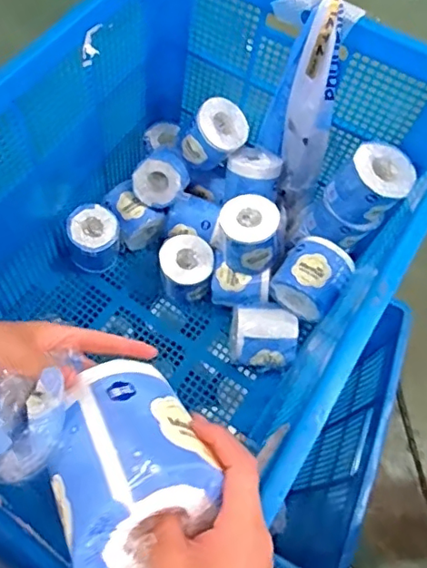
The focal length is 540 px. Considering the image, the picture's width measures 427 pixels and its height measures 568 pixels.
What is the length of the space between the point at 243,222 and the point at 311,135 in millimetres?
190

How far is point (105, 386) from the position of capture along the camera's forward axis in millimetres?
367

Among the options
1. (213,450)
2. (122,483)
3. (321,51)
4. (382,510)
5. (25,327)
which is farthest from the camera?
(382,510)

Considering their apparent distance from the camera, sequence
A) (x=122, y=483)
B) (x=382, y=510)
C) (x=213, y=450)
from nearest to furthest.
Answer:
(x=122, y=483) < (x=213, y=450) < (x=382, y=510)

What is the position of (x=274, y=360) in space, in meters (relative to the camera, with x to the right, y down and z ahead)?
(0.101, 0.132, 0.989)

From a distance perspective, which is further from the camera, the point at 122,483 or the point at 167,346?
the point at 167,346

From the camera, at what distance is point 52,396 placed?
373 millimetres

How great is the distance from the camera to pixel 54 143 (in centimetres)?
84.5

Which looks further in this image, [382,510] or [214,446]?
[382,510]

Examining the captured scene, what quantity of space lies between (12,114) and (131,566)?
1.990 ft

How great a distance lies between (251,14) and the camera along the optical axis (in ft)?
2.843

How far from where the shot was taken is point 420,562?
144.3 centimetres

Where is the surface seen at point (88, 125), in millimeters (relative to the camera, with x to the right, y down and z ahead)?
(-225, -283, 912)

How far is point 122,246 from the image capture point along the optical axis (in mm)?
1054

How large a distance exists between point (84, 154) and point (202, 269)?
31.1 centimetres

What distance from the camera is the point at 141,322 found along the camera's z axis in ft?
3.590

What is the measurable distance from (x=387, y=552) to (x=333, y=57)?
1232 mm

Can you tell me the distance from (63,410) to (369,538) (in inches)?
54.06

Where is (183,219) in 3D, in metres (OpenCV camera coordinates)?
(-0.068, -0.134, 1.079)

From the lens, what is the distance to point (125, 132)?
3.542ft

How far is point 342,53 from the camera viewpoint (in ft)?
2.700

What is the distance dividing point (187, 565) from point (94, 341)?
0.184 meters

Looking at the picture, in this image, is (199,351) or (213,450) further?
(199,351)
